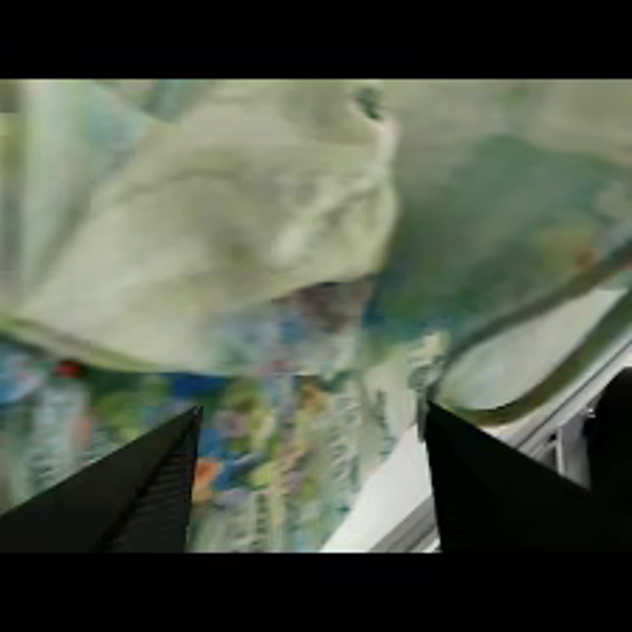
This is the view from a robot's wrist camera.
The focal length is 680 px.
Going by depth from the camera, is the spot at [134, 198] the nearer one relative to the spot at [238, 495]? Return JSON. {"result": true}
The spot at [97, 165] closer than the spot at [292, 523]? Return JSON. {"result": true}
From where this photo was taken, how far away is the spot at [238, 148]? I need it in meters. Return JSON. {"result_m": 0.257}
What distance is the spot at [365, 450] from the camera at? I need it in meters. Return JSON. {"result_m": 0.385}
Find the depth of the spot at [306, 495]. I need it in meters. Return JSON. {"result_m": 0.356}
